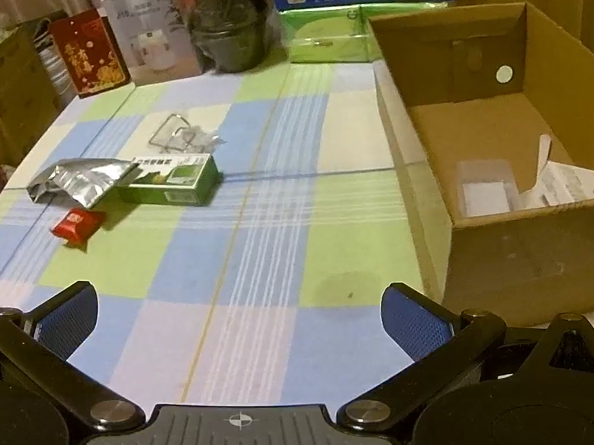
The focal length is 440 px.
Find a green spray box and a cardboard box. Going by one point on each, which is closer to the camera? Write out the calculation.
Green spray box: at (161, 179), depth ≈ 49.9 cm
Cardboard box: at (530, 266), depth ≈ 22.5 cm
Depths: 22.5 < 49.9
Closer to the camera: cardboard box
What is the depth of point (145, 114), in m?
0.69
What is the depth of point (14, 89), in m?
1.32
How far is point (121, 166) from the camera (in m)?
0.52
